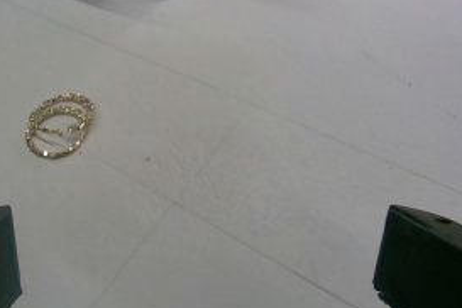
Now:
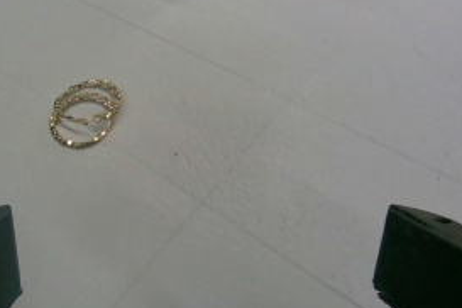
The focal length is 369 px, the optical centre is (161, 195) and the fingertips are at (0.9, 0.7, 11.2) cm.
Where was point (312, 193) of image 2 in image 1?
[277, 189]
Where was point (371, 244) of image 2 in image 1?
[334, 233]
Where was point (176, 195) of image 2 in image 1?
[149, 197]
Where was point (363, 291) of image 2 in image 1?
[328, 275]
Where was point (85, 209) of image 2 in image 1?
[62, 215]
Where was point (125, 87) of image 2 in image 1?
[97, 99]
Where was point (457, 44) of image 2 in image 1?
[401, 48]
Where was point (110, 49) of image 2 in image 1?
[82, 65]
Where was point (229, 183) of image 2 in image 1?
[199, 183]
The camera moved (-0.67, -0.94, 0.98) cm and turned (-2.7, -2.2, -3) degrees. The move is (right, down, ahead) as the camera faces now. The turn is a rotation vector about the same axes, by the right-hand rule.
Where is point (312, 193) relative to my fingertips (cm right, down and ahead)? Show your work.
Match in image 1: (277, 189)
Lens distortion: small
Without the rotation = (277, 189) rotated by (2.7, 2.2, 3) degrees = (294, 178)
Disparity in x = 294 - 312 = -18 px
Pixels from centre = 294 - 161 = 133 px
Depth = (focal length · move right - pixels from centre · move ahead) / disparity = (369 · (-0.67) - 133 · 0.98) / (-18) = (-247.23 - 130.34) / (-18) = -377.57 / (-18) = 21.0 cm
Right of the camera = (x - centre x) · depth / focal length = (312 - 161) · 21.0 / 369 = 8.6 cm
Down from the camera = (y - centre y) · depth / focal length = (193 - 195) · 21.0 / 369 = -0.1 cm
From the fingertips = (right, down, depth) - fingertips = (8.6, -0.1, 21.0) - (0.9, 0.7, 11.2) = (7.7, -0.8, 9.8) cm
Between the fingers? no
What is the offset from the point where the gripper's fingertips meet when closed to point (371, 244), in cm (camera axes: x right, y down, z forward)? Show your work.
Match in image 1: (334, 233)
Lens distortion: small
Without the rotation = (334, 233) rotated by (2.7, 2.2, 3) degrees = (349, 226)
Disparity in x = 349 - 371 = -22 px
Pixels from centre = 349 - 161 = 188 px
Depth = (focal length · move right - pixels from centre · move ahead) / disparity = (369 · (-0.67) - 188 · 0.98) / (-22) = (-247.23 - 184.24) / (-22) = -431.47 / (-22) = 19.6 cm
Right of the camera = (x - centre x) · depth / focal length = (371 - 161) · 19.6 / 369 = 11.2 cm
Down from the camera = (y - centre y) · depth / focal length = (244 - 195) · 19.6 / 369 = 2.6 cm
From the fingertips = (right, down, depth) - fingertips = (11.2, 2.6, 19.6) - (0.9, 0.7, 11.2) = (10.3, 1.9, 8.4) cm
Between the fingers? no
